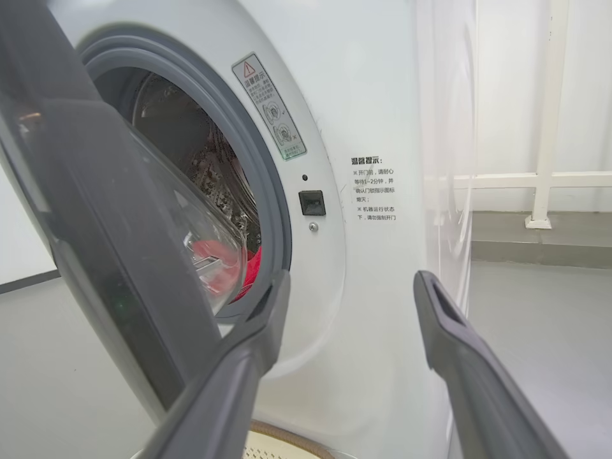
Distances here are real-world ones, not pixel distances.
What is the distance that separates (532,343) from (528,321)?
6.7 cm

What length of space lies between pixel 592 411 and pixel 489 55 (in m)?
0.864

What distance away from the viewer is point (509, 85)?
80.5cm

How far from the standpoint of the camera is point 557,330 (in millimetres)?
613

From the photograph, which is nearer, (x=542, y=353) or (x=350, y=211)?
(x=350, y=211)

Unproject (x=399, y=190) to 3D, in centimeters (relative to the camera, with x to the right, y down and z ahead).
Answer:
(6.1, -2.5, 19.8)

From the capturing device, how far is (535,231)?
0.849 metres

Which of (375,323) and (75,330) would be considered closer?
(375,323)

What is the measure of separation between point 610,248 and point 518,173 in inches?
12.07

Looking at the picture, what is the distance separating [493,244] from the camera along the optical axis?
86.3 centimetres

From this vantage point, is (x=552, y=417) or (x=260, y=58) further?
(x=552, y=417)

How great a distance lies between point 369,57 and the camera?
0.174 meters

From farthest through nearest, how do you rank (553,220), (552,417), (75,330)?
(75,330) → (553,220) → (552,417)

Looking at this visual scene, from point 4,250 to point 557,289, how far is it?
2.103m

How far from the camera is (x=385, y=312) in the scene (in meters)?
0.248

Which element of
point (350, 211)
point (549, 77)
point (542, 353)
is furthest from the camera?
point (549, 77)

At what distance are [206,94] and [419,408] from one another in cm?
33.2

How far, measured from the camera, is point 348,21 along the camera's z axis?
0.564ft

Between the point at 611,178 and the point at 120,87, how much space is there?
108.5cm

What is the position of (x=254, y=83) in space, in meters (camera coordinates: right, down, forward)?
(-0.039, -0.110, 0.239)

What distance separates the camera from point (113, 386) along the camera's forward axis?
0.801 meters

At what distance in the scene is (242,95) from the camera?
0.249 metres

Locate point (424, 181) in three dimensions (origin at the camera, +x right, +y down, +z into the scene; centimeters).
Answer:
(7.6, -3.1, 19.4)
